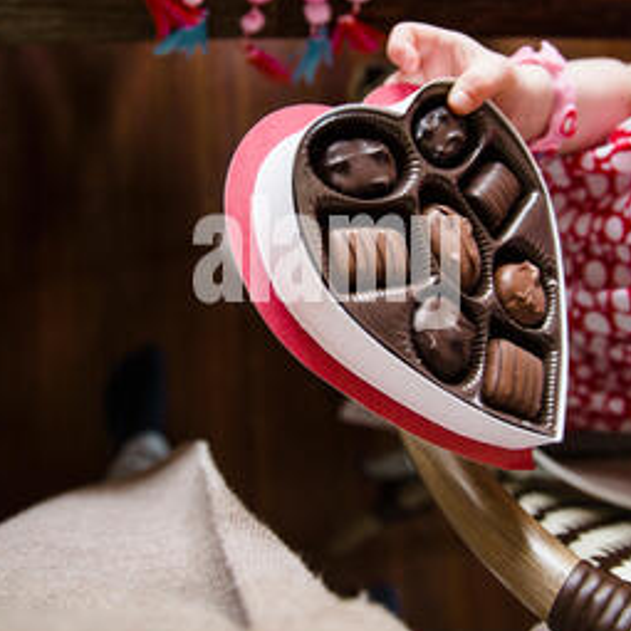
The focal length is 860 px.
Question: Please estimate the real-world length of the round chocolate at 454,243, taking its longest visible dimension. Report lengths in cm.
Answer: The longest measurement of the round chocolate at 454,243 is around 3.2 centimeters.

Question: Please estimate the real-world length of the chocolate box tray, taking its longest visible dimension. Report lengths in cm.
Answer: The longest measurement of the chocolate box tray is around 14.3 centimeters.

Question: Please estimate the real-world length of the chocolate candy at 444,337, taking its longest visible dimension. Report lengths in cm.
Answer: The longest measurement of the chocolate candy at 444,337 is around 3.0 centimeters.

